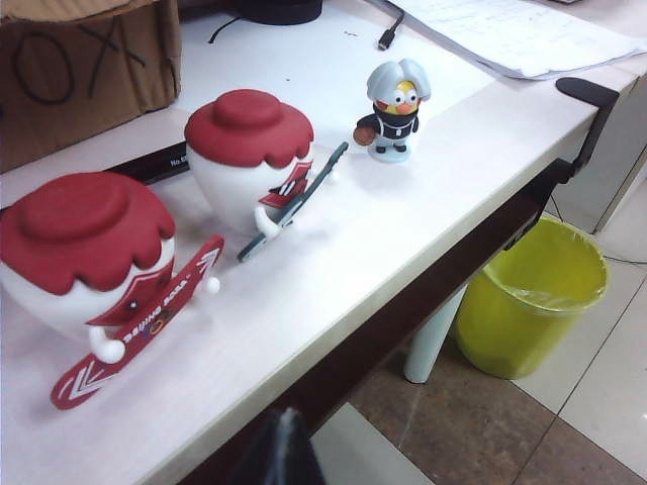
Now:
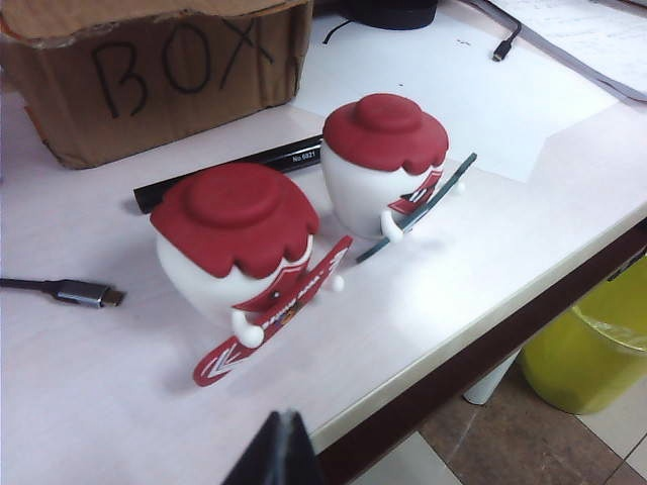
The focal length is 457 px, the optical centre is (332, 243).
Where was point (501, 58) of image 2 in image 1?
[386, 46]
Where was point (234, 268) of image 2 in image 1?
[76, 283]
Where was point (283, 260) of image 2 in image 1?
[133, 268]
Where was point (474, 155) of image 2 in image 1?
[345, 143]
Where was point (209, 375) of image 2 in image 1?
[70, 397]
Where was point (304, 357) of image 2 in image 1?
[183, 364]
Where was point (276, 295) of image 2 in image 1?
[133, 305]
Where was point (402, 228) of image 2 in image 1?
[278, 222]
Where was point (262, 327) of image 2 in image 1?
[123, 341]
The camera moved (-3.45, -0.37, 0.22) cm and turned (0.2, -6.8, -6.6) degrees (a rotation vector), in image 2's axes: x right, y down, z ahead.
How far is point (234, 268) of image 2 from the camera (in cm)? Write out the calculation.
In image 1: (76, 283)
Lens distortion: small
With the camera's turn undone = (76, 283) rotated by (-0.2, 6.8, 6.6) degrees = (140, 257)
Disparity in x = 140 - 234 = -94 px
Pixels from centre = 140 - 332 = -192 px
Depth = (focal length · move right - pixels from centre · move ahead) / disparity = (457 · (-3.45) - (-192) · 0.22) / (-94) = (-1576.65 - (-42.24)) / (-94) = -1534.41 / (-94) = 16.3 cm
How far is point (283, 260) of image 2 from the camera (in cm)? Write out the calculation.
In image 1: (133, 268)
Lens distortion: small
With the camera's turn undone = (133, 268) rotated by (-0.2, 6.8, 6.6) degrees = (193, 249)
Disparity in x = 193 - 283 = -90 px
Pixels from centre = 193 - 332 = -139 px
Depth = (focal length · move right - pixels from centre · move ahead) / disparity = (457 · (-3.45) - (-139) · 0.22) / (-90) = (-1576.65 - (-30.58)) / (-90) = -1546.07 / (-90) = 17.2 cm
